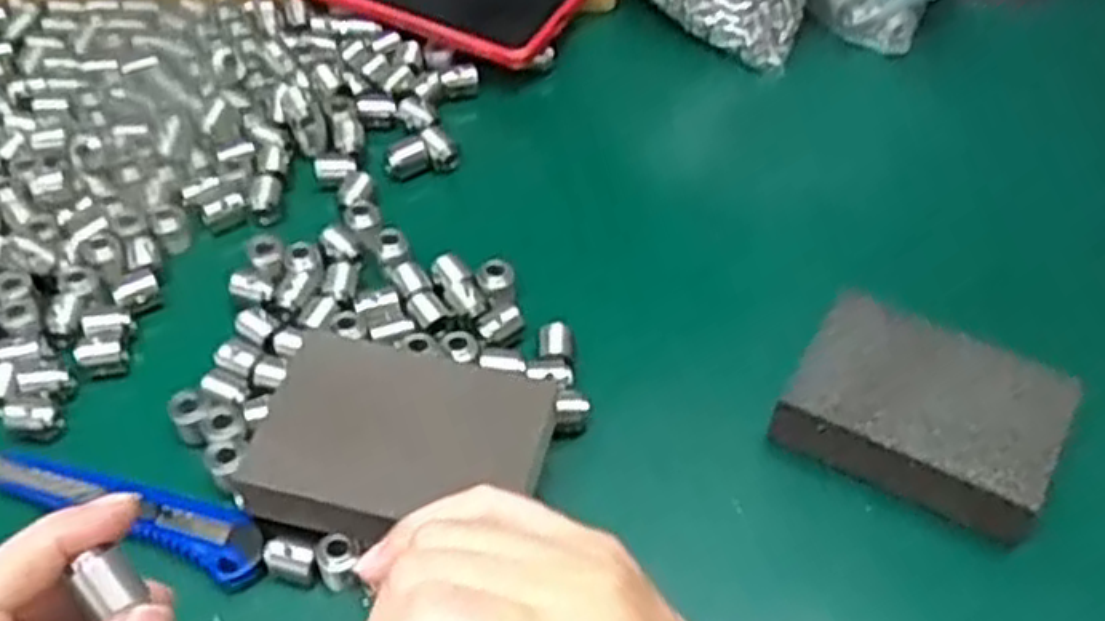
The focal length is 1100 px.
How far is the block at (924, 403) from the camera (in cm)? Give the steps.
Opposite edges: (801, 358), (1057, 471)
True span ≈ 10.8 cm
Span in the image = sqrt((1057 - 801)^2 + (471 - 358)^2) = 280 px
Depth = focal length * true span / span in the image = 1100 * 10.8 / 280 = 42.4 cm
